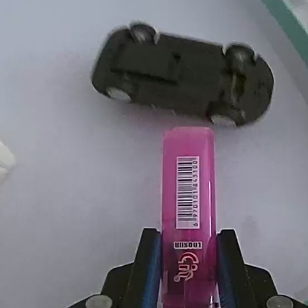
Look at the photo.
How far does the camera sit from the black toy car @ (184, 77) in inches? 5.3 inches.
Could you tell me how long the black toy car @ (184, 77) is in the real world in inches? 2.9 inches.
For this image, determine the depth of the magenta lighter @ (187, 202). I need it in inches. 4.7 inches.
